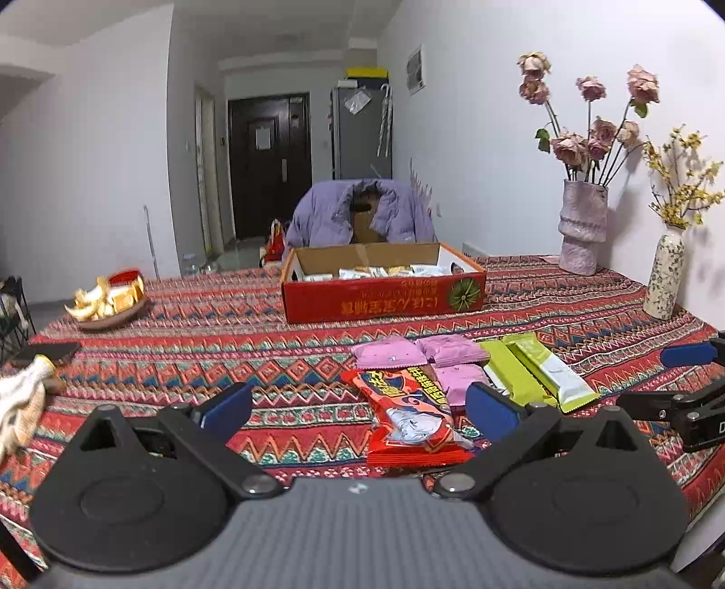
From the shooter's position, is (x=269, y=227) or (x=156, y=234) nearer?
(x=156, y=234)

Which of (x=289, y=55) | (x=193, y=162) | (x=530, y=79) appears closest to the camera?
(x=530, y=79)

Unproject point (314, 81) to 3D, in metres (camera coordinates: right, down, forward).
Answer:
(-0.649, -3.077, 3.968)

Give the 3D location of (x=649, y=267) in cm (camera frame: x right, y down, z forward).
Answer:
(70.7, -8.5, 60.4)

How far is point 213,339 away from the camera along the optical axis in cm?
47.0

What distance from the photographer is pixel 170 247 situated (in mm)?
2536

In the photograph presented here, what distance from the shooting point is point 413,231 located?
138.2 centimetres

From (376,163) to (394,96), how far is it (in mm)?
674

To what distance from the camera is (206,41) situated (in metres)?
2.724

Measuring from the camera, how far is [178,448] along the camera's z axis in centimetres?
7.2

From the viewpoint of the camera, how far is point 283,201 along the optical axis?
4.621 meters

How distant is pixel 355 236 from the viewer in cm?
139.0

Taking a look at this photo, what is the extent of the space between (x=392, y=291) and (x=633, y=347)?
40.5cm

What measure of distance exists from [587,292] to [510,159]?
2.646 feet

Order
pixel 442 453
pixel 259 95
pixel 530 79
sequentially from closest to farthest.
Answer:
1. pixel 442 453
2. pixel 530 79
3. pixel 259 95

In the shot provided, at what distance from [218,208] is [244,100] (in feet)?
5.389

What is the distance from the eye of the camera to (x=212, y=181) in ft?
12.276

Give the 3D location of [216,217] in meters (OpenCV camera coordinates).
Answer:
(-1.821, -1.060, 3.894)

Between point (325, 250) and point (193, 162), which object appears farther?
point (193, 162)

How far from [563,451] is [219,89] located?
4908 millimetres

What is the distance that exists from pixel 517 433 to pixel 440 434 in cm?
18.5

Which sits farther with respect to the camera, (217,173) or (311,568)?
(217,173)

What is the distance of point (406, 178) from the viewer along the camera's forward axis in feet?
8.676
